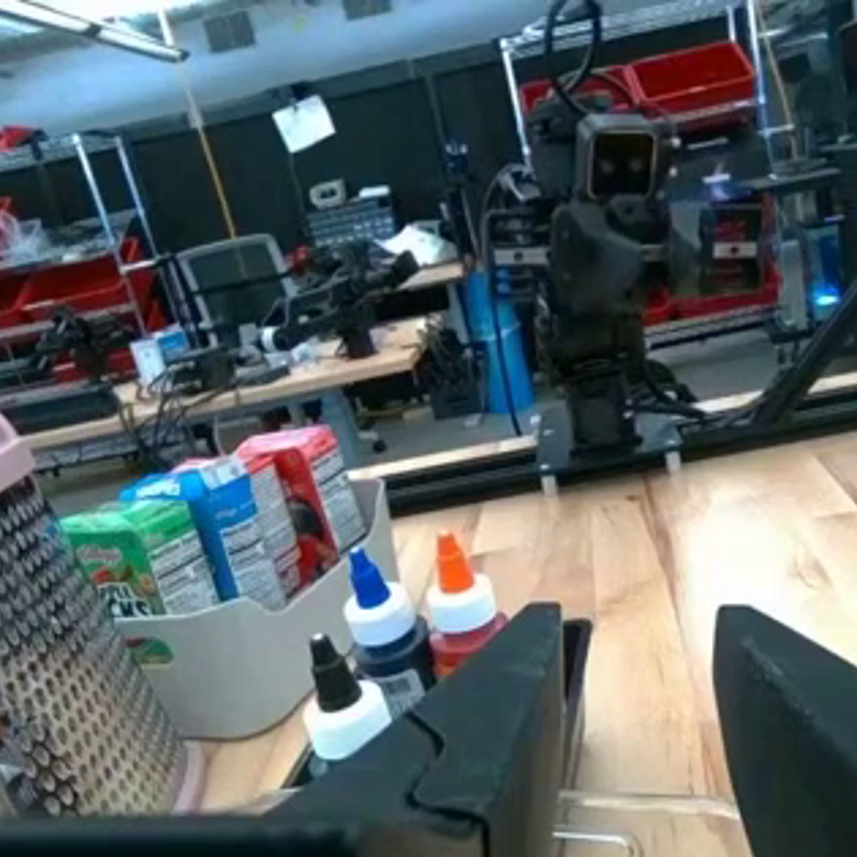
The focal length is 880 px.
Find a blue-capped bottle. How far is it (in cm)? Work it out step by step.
Location: (395, 654)
Edges: (356, 636), (425, 622)
Apparent span = √((425 - 356)² + (636 - 622)²) = 70 px
Physical span ≈ 2.9 cm
Distance from the camera = focal length × physical span / apparent span = 880 × 2.9 / 70 = 36.5 cm
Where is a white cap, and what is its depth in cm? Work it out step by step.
Location: (461, 610)
Edges: (432, 614), (494, 596)
Apparent span = √((494 - 432)² + (614 - 596)²) = 65 px
Physical span ≈ 2.7 cm
Distance from the camera = focal length × physical span / apparent span = 880 × 2.7 / 65 = 36.6 cm
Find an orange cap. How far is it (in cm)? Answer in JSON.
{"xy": [450, 556], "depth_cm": 36.4}
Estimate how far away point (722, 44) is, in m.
4.437
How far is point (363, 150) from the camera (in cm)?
463.8
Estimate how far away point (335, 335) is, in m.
2.280
